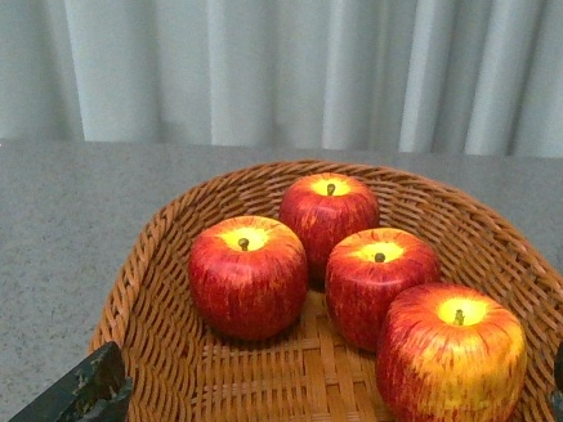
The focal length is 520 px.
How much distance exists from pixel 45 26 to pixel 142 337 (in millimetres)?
553

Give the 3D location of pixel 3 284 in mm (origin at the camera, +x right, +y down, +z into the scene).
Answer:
(-206, 55, 377)

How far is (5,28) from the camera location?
63.0cm

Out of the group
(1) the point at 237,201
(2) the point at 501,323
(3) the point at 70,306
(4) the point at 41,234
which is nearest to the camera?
(2) the point at 501,323

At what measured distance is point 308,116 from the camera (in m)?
0.681

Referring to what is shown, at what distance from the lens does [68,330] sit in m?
0.332

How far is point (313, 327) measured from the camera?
320 mm

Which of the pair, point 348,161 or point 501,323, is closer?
point 501,323

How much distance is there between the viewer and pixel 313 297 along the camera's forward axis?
1.147 ft

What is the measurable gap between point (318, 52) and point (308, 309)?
0.397m

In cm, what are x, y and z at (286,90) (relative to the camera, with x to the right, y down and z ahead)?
(0.7, -15.5, 67.8)

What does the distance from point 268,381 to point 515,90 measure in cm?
51.4

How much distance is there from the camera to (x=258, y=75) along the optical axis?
636 mm

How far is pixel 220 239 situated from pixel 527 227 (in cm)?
32.2

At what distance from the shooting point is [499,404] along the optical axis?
0.214 metres

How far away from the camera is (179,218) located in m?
0.348

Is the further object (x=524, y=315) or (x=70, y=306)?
(x=70, y=306)

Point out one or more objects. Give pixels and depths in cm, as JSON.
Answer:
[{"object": "wicker basket", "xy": [150, 299], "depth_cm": 27.2}]
